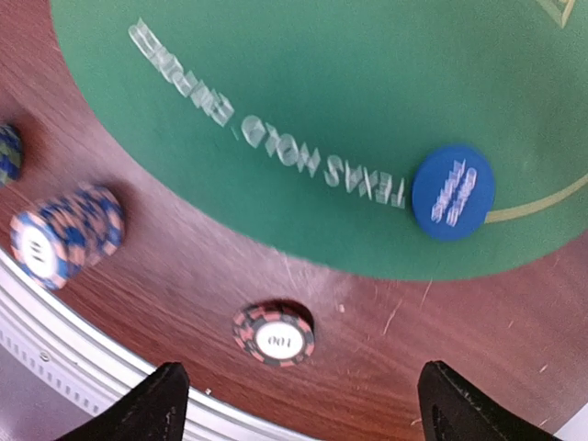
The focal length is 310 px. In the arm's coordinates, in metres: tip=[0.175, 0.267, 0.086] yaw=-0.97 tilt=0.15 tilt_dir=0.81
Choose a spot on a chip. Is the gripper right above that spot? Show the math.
Chip: pixel (272, 333)
Going straight down, the gripper lands at: (306, 281)
Offset right in the picture ≈ -0.020 m
Offset up in the picture ≈ -0.029 m
Picture right, in the arm's axes = (cos(yaw), sin(yaw)) = (cos(-0.97), sin(-0.97)) = (0.565, -0.825)
Picture up, in the arm's axes = (-sin(yaw), cos(yaw)) = (0.825, 0.565)
Move = offset right × picture right + offset up × picture up = -0.020 × (0.565, -0.825) + (-0.029) × (0.825, 0.565) = (-0.035, 0.000) m
Goal = tip + move = (0.175, 0.267) + (-0.035, 0.000) = (0.140, 0.267) m
Length of the move = √((-0.035)² + 0.000²) = 0.035 m
Lined up (within 0.02 m)? 0.035 ≥ 0.02, so no
